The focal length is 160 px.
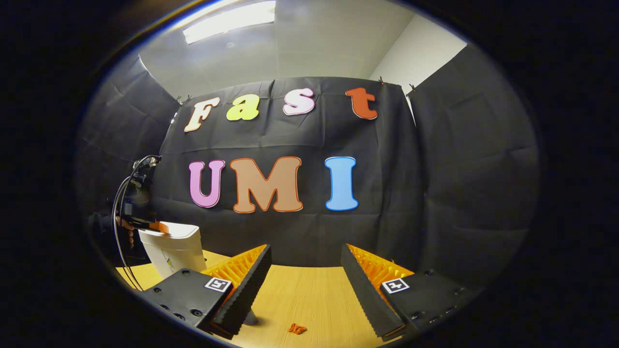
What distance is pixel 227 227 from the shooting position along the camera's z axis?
0.766 m

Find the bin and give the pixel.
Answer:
[175, 251]

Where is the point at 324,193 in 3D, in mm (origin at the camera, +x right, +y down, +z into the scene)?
(92, 20, 753)

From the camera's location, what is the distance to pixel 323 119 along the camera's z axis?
78.6 centimetres

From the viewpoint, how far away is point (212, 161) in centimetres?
79.8

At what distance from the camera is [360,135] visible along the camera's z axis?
0.775 meters

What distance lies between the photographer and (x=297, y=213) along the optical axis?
2.474 ft

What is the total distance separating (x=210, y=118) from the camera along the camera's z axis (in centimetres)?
86.1

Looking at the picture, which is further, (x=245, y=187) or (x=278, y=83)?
(x=278, y=83)

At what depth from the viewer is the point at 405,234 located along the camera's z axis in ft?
2.306

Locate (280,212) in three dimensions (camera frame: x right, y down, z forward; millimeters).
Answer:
(-122, 127, 758)

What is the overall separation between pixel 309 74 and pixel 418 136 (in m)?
1.822

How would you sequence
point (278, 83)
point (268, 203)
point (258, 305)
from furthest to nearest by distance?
point (278, 83) > point (268, 203) > point (258, 305)

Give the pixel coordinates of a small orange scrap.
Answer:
[297,328]

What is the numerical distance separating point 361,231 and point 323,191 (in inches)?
11.64

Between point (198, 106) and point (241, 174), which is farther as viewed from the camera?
point (198, 106)

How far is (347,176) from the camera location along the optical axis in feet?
2.469

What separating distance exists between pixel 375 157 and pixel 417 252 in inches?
26.63

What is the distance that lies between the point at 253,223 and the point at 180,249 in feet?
1.501
